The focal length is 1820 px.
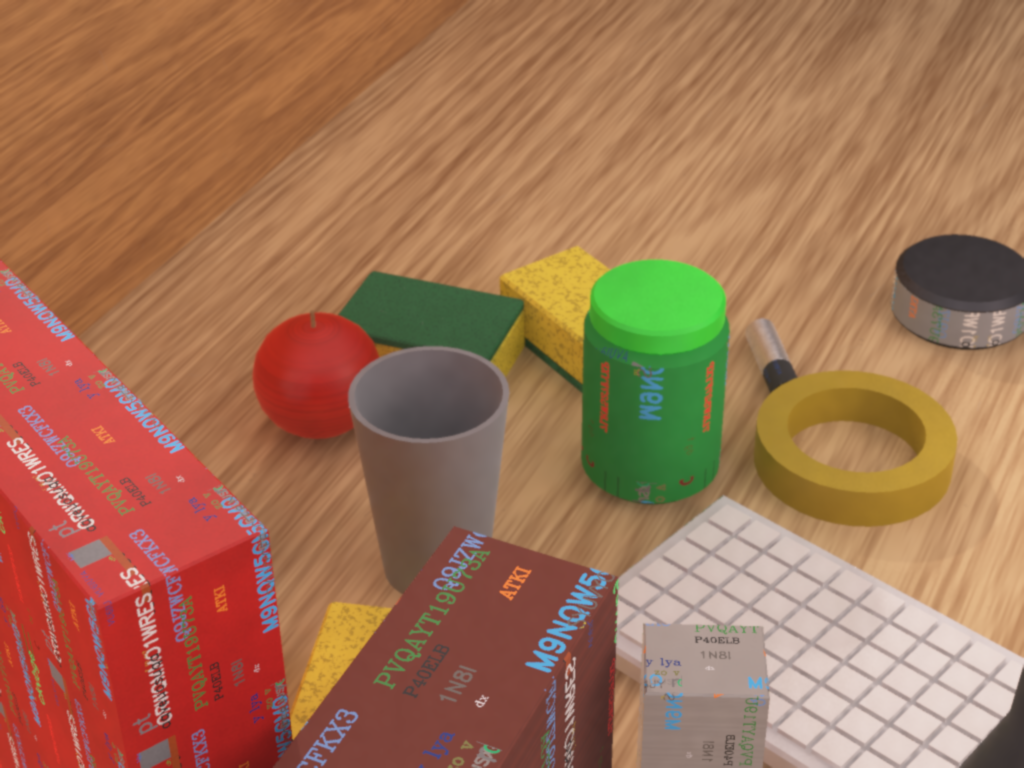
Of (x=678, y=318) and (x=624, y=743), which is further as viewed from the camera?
(x=678, y=318)

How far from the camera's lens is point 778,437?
3.287ft

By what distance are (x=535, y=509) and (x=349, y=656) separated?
0.584 feet

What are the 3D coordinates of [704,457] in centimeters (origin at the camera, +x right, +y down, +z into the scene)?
(10.4, 4.0, 98.1)

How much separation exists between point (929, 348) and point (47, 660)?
0.669 metres

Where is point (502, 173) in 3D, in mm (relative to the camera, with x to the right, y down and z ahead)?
(-7, -148, 1284)

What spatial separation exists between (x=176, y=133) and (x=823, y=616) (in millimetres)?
533

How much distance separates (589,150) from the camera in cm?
131.0

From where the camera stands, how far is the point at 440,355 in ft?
3.015

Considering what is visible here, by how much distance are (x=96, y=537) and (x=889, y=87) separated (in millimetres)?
978

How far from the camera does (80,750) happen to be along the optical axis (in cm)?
59.8

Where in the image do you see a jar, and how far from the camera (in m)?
(654,381), 0.937 m

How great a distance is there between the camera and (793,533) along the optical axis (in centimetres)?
95.3

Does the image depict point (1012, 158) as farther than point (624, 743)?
Yes

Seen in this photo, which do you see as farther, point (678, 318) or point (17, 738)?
point (678, 318)

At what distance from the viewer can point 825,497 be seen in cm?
97.3

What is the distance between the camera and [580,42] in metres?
1.450

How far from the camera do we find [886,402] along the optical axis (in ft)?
3.396

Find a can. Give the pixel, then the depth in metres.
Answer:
[960, 291], 1.097 metres
